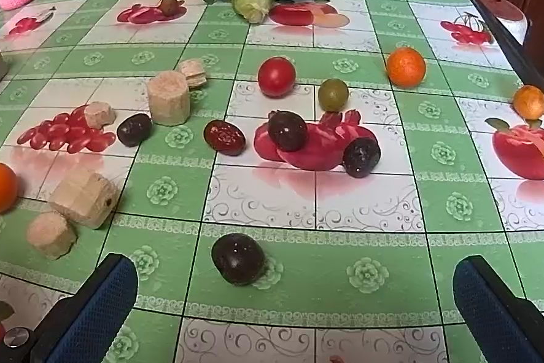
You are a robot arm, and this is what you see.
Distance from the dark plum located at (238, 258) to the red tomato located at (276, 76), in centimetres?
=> 15.3 centimetres
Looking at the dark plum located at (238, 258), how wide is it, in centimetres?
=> 2.5 centimetres
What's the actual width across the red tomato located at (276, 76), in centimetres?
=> 3.0 centimetres
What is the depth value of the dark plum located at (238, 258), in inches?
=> 7.1 inches
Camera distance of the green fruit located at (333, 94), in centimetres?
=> 27.8 centimetres
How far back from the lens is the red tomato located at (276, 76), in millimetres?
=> 286 millimetres
